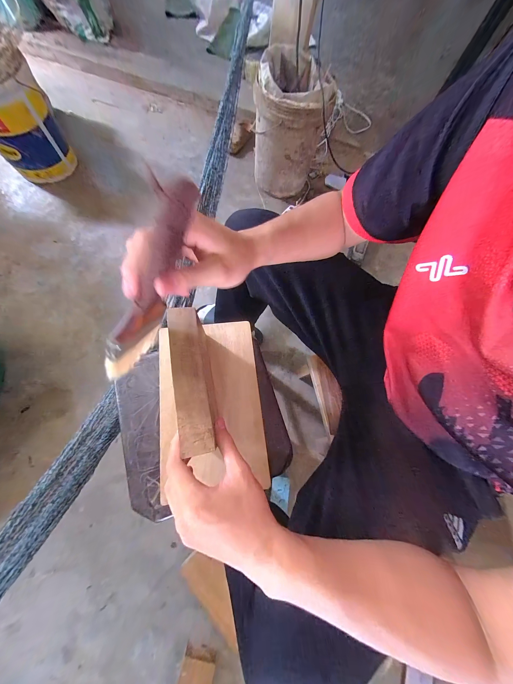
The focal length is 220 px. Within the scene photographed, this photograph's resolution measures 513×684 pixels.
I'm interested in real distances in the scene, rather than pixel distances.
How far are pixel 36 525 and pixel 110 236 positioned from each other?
3.325ft

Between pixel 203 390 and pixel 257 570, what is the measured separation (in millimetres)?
174

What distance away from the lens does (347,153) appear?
1247 millimetres

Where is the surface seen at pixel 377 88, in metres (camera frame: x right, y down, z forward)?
(0.781, -1.638, 1.402)

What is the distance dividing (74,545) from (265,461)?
0.753m

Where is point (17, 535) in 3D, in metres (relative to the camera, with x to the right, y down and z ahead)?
(-0.405, 0.328, 0.367)

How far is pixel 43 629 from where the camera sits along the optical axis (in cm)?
58.6

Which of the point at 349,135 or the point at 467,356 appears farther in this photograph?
the point at 349,135

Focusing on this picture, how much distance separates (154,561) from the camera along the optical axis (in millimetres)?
663

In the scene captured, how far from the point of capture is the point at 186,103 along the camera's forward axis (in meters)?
1.204

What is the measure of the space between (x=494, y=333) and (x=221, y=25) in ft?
7.247

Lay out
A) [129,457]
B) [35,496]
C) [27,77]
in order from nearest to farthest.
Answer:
[129,457], [35,496], [27,77]

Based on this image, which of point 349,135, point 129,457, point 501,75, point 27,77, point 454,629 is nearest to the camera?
point 501,75

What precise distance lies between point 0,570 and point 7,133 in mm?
1413

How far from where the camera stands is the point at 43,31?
1.203 meters

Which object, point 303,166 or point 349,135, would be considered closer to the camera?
point 303,166

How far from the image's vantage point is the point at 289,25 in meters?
1.118

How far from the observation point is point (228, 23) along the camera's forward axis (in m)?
1.313

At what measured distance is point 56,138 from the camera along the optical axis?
951mm

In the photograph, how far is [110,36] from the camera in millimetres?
1299

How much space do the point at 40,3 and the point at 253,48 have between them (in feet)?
4.093

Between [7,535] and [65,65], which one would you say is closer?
[7,535]

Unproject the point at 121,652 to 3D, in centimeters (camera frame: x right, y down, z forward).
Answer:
(-36.5, 84.1, 58.7)
